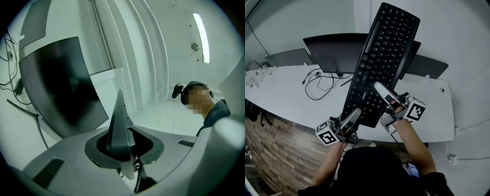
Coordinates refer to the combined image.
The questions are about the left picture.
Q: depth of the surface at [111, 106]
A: The camera is 77.1 cm from the surface at [111, 106].
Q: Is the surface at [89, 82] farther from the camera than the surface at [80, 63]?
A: Yes.
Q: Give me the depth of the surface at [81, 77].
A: Maybe 27.1 cm.
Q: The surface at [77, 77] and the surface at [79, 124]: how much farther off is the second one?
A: by 4.2 cm
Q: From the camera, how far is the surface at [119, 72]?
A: It's about 74.9 cm away.
